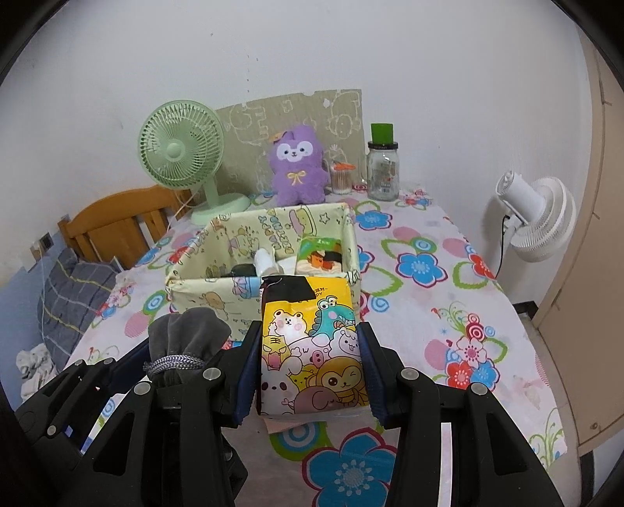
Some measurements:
floral tablecloth (x, y) = (x=429, y=293)
distance from camera to the spot at pixel (x=486, y=261) (cm) = 77.7
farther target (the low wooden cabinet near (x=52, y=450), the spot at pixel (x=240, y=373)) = not in frame
lens-to-cartoon-printed tissue pack distance (cm) = 10.2
